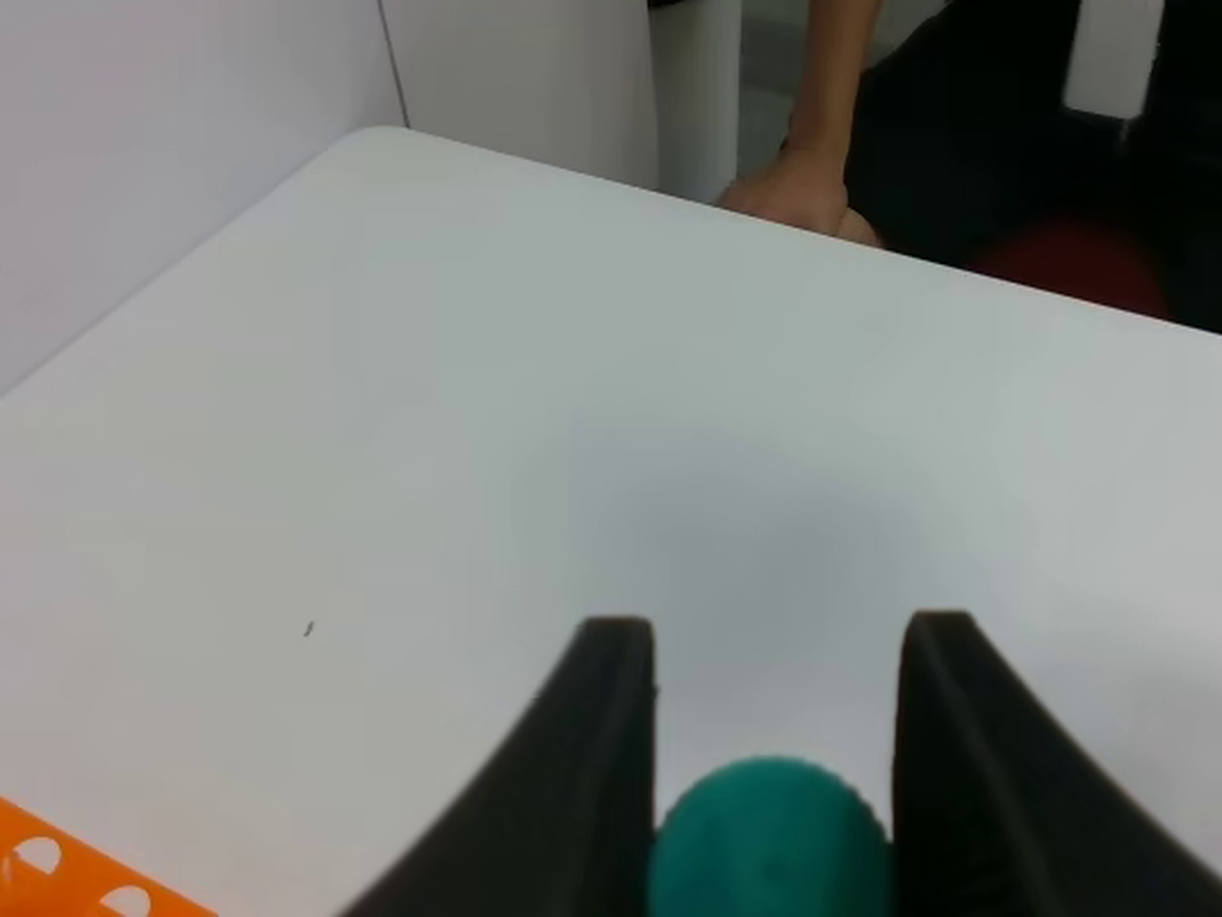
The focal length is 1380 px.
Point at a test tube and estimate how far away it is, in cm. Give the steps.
Location: (769, 847)
Edge pixels: (657, 837), (885, 837)
Size in the image = 885 - 657 = 228 px
Actual size ≈ 1.9 cm
Distance = focal length * actual size / size in the image = 1380 * 1.9 / 228 = 11.5 cm
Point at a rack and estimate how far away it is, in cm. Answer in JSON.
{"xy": [69, 879], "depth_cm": 40.5}
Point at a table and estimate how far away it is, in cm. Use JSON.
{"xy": [687, 441], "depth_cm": 62.3}
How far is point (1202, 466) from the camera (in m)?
0.61
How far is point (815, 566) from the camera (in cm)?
56.5
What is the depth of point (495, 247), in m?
0.74
